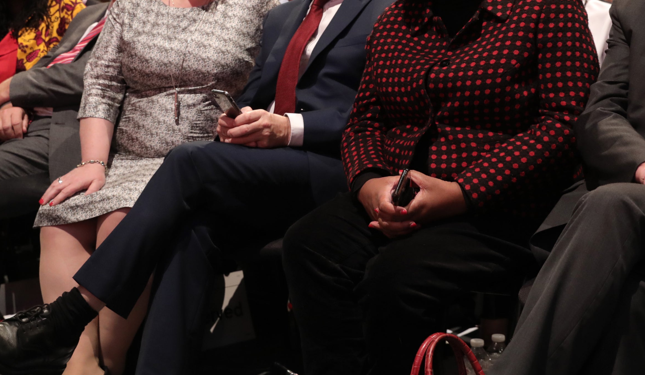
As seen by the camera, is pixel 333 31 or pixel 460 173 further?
pixel 333 31

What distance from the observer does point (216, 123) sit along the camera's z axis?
2658 millimetres

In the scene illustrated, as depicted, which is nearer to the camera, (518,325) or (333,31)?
(518,325)

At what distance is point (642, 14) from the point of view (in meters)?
1.91

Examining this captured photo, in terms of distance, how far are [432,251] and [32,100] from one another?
5.86 feet

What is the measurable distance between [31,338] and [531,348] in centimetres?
134

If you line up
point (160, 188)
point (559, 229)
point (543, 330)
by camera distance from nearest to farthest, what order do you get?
point (543, 330) < point (559, 229) < point (160, 188)

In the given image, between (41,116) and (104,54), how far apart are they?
0.53 meters

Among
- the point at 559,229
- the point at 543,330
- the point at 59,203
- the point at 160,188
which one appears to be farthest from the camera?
the point at 59,203

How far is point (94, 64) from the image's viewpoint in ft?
9.00

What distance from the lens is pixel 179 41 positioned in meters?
2.64

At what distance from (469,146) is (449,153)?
0.16 feet

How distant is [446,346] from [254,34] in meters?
1.16

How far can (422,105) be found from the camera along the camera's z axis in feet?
6.70

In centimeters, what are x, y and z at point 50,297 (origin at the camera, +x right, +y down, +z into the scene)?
(-83, 33, 262)

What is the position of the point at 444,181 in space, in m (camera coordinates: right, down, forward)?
(0.28, -0.01, 1.90)

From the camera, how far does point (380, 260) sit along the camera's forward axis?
6.08ft

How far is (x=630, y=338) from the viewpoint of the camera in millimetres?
1462

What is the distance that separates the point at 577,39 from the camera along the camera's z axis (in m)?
1.94

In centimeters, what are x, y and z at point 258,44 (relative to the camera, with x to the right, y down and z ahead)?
(-21, -47, 273)

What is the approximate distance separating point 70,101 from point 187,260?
110 centimetres

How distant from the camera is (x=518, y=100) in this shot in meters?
1.93

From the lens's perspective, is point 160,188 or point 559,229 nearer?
point 559,229
